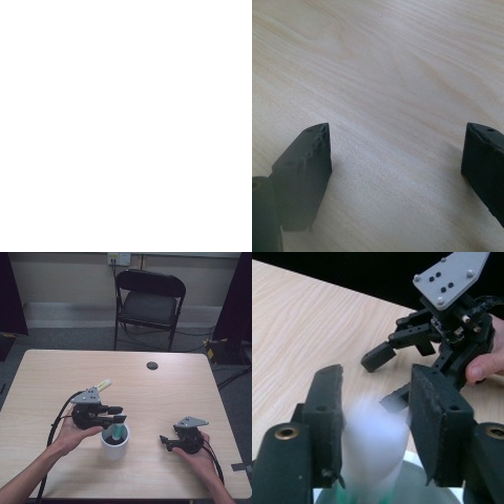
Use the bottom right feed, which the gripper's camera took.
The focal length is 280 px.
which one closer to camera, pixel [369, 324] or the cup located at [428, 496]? The cup located at [428, 496].
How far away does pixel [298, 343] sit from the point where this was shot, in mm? Around 350 mm.
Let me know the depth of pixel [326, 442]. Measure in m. Around 0.075 m.
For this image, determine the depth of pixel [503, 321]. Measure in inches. Around 12.0 in.
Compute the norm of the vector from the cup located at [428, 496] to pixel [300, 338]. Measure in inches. Around 10.5 in.
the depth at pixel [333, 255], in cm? Around 76.5 cm.
